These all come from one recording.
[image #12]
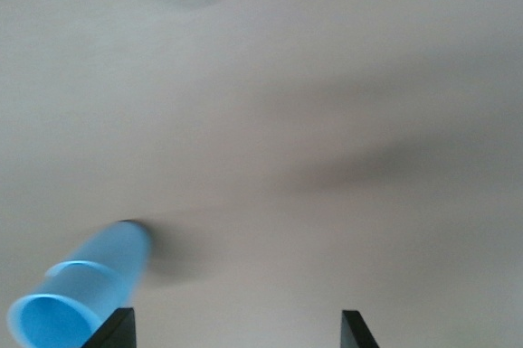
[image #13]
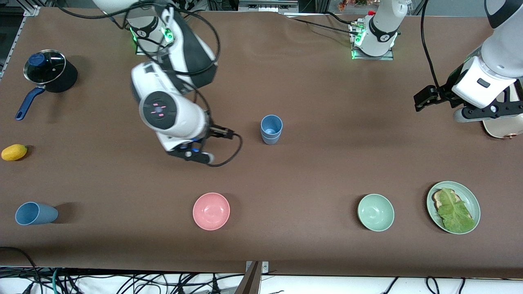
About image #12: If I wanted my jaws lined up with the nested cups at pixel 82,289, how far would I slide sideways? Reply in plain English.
The lateral move that lines the hand up with the nested cups at pixel 82,289 is 13.9 centimeters left.

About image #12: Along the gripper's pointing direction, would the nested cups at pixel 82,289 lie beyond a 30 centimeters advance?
no

